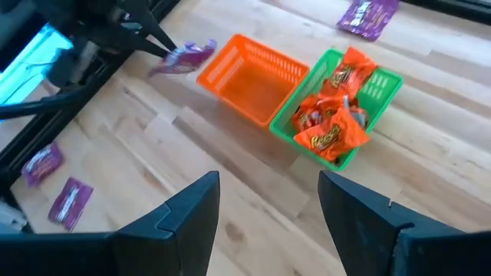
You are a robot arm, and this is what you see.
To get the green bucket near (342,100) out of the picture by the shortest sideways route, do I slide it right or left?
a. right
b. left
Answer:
a.
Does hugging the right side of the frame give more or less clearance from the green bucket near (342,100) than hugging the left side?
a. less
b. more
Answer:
a.
